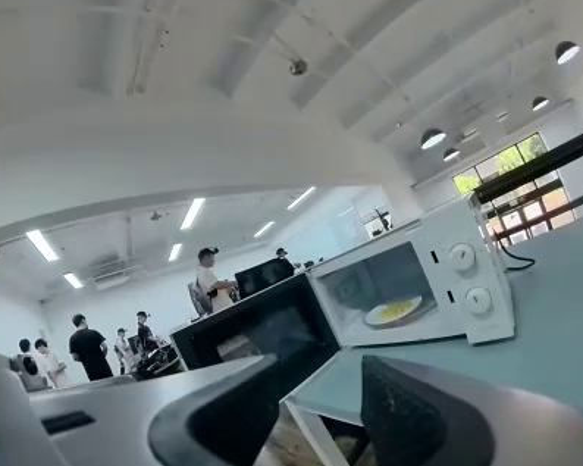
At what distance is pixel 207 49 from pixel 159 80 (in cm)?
66.2

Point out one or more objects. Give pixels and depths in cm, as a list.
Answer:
- food (395, 309): 51.0 cm

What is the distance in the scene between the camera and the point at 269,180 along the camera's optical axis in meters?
2.885

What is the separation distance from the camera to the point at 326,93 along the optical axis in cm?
350.2

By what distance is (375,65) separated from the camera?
312.0 cm

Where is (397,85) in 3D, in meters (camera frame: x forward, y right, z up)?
(3.521, 1.938, 2.833)

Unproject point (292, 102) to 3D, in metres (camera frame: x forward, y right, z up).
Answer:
(3.664, -0.008, 2.329)

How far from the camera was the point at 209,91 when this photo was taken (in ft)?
9.176

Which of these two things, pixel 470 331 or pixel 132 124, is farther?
pixel 132 124

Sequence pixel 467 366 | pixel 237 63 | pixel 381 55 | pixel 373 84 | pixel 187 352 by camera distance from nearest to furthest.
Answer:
pixel 467 366
pixel 187 352
pixel 237 63
pixel 381 55
pixel 373 84

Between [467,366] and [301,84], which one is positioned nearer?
[467,366]

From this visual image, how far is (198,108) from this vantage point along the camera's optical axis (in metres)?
2.618

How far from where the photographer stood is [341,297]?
650mm

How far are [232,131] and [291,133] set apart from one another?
1.096 m

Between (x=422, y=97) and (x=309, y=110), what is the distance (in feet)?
8.314

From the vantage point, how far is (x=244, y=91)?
2900 mm

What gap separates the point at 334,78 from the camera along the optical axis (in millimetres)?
3166

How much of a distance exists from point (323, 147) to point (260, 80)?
1.611 meters
